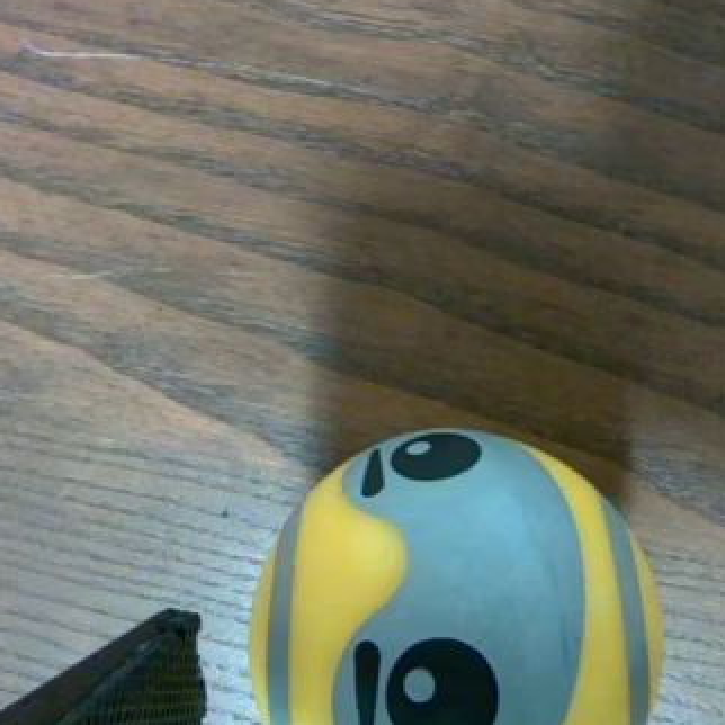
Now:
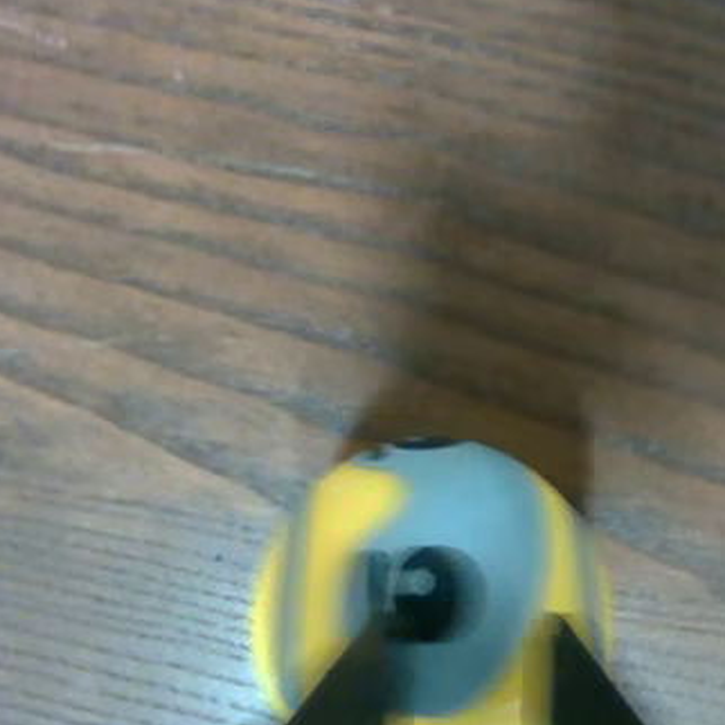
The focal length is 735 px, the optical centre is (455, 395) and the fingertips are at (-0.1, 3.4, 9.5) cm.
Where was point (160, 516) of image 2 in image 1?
[160, 467]
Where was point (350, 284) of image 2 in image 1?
[368, 208]
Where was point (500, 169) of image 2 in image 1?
[541, 75]
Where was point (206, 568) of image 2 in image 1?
[211, 525]
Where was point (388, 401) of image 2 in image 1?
[409, 340]
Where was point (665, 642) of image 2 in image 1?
[720, 612]
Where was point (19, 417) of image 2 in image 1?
[5, 358]
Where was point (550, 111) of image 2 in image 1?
[598, 6]
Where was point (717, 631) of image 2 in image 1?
out of view
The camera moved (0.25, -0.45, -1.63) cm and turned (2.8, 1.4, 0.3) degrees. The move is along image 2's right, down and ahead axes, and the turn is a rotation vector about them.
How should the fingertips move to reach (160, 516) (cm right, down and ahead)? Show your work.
Same point in image 1: (160, 467)
Lens distortion: small
Without the rotation = (160, 467) rotated by (-2.8, -1.4, -0.3) degrees = (138, 506)
Disparity in x = 138 - 160 = -22 px
Pixels from centre = 138 - 455 = -317 px
Depth = (focal length * move right - pixels from centre * move ahead) / disparity = (735 * 0.25 - (-317) * (-1.63)) / (-22) = (183.75 - 516.71) / (-22) = -332.96 / (-22) = 15.1 cm
Right of the camera = (x - centre x) * depth / focal length = (160 - 455) * 15.1 / 735 = -6.1 cm
Down from the camera = (y - centre y) * depth / focal length = (516 - 395) * 15.1 / 735 = 2.5 cm
Offset = (right, down, depth) - fingertips = (-6.1, 2.5, 15.1) - (-0.1, 3.4, 9.5) = (-6.0, -0.9, 5.6) cm
If I closed now, would that point be between the fingertips? no
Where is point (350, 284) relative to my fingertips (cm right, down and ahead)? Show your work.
Same point in image 1: (368, 208)
Lens distortion: small
Without the rotation = (368, 208) rotated by (-2.8, -1.4, -0.3) degrees = (350, 246)
Disparity in y = 246 - 284 = -38 px
Pixels from centre = 246 - 395 = -149 px
Depth = (focal length * move down - pixels from centre * move ahead) / disparity = (735 * (-0.45) - (-149) * (-1.63)) / (-38) = (-330.75 - 242.87) / (-38) = -573.62 / (-38) = 15.1 cm
Right of the camera = (x - centre x) * depth / focal length = (350 - 455) * 15.1 / 735 = -2.2 cm
Down from the camera = (y - centre y) * depth / focal length = (284 - 395) * 15.1 / 735 = -2.3 cm
Offset = (right, down, depth) - fingertips = (-2.2, -2.3, 15.1) - (-0.1, 3.4, 9.5) = (-2.1, -5.7, 5.6) cm
If I closed now, would that point be between the fingertips? no
